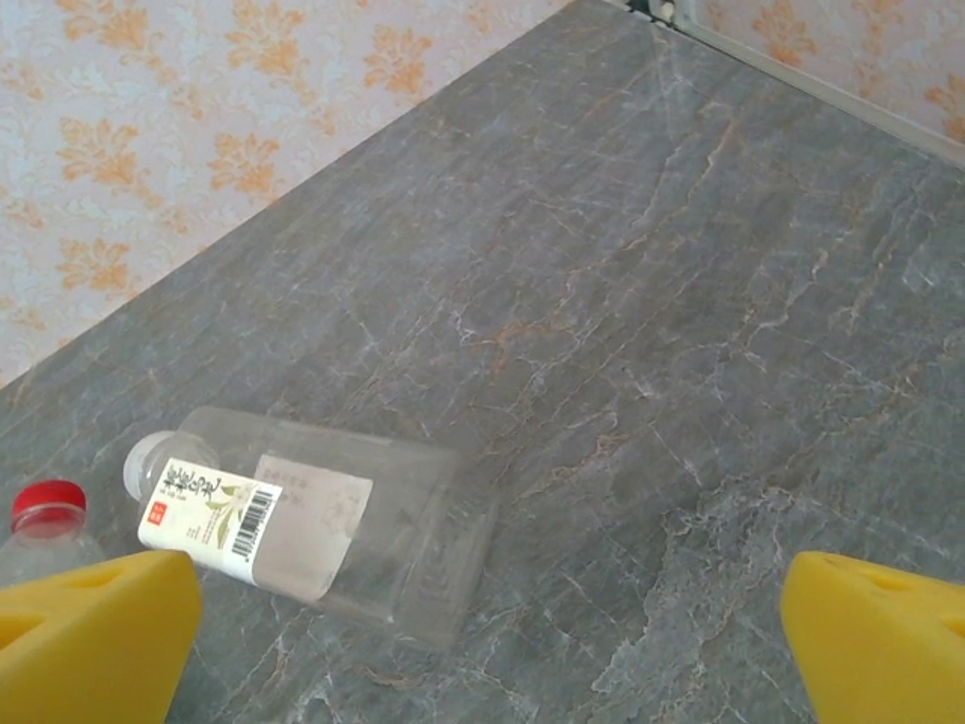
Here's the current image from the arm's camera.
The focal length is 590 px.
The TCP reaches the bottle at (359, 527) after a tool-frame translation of 1.8 inches left, 2.9 inches down and 3.7 inches forward.
